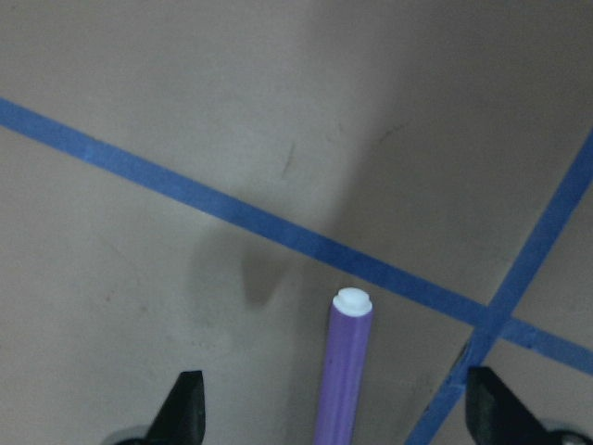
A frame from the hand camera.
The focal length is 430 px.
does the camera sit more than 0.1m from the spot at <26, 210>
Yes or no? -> yes
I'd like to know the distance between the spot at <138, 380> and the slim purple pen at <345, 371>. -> Best guess: 0.092m.
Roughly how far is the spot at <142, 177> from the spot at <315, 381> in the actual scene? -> Approximately 0.111m.
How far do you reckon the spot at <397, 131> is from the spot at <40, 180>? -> It's about 0.138m.
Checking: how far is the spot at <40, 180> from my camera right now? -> It's roughly 0.167m from the lens.
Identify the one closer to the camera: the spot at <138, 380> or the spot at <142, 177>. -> the spot at <142, 177>
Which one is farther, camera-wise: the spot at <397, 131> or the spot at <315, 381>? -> That's the spot at <315, 381>.
